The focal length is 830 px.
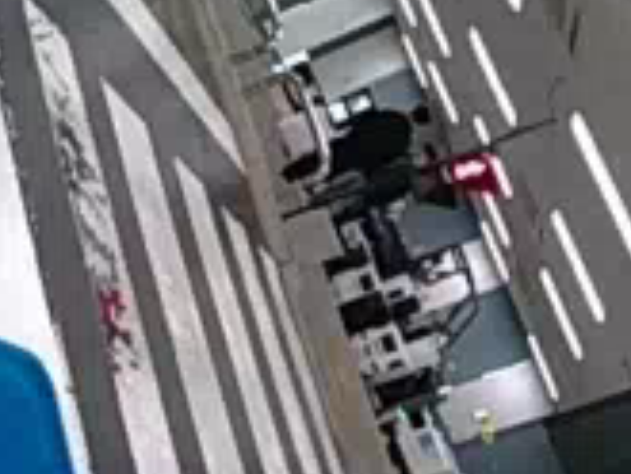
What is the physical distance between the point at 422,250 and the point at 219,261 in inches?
200.87

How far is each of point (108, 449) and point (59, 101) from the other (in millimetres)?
1454

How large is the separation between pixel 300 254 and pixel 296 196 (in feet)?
1.872

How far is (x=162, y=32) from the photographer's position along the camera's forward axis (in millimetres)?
5951

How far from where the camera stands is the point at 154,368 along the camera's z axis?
3.126 meters

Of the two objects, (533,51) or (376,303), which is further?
(376,303)

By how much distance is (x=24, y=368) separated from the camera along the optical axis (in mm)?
432

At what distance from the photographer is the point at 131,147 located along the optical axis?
3.982 meters

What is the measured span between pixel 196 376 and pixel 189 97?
2.899 m

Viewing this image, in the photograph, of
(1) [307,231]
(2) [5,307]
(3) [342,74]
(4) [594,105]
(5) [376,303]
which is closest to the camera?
(2) [5,307]

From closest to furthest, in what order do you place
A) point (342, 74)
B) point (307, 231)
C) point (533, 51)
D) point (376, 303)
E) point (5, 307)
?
point (5, 307)
point (533, 51)
point (307, 231)
point (342, 74)
point (376, 303)

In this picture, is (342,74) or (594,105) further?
(342,74)

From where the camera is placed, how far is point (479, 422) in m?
9.812

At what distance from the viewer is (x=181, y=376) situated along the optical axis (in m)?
3.402

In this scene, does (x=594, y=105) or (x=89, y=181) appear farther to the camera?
(x=594, y=105)

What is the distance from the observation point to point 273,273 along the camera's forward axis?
672.3 cm

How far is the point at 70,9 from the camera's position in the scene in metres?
3.914

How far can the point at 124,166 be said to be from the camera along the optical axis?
12.195ft

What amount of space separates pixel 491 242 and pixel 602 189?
314.5 centimetres

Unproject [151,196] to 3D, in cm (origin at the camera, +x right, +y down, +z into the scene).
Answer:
(-80.8, -19.4, 399.6)

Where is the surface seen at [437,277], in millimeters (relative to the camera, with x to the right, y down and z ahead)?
(1355, 476, 9790)

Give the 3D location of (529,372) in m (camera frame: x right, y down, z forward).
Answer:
(2.406, 1.574, 9.825)

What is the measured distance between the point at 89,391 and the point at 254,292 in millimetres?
3101
